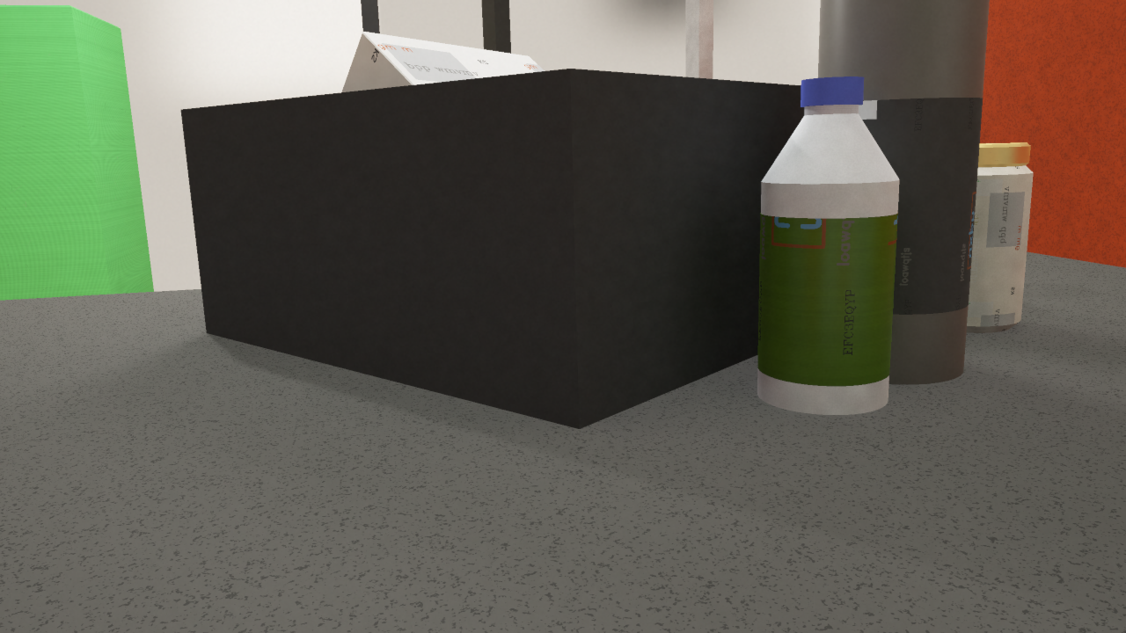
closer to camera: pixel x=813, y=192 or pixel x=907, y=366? pixel x=813, y=192
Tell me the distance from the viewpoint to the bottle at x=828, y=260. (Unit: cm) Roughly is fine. 41
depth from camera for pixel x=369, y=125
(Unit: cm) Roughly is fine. 48
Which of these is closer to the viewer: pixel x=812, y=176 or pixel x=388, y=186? pixel x=812, y=176
